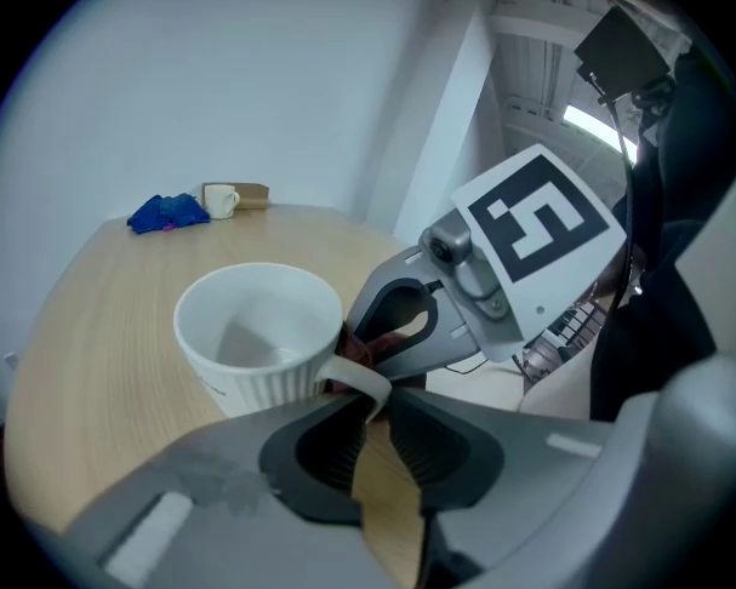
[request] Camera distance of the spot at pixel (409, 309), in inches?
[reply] About 6.5 in
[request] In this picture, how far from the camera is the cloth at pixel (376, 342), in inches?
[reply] About 6.3 in
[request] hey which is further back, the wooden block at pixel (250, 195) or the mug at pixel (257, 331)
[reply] The wooden block
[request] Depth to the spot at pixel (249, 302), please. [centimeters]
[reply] About 12.9 cm
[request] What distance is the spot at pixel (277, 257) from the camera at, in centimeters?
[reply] About 32.4 cm
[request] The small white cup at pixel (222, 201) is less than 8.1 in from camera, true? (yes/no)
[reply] No
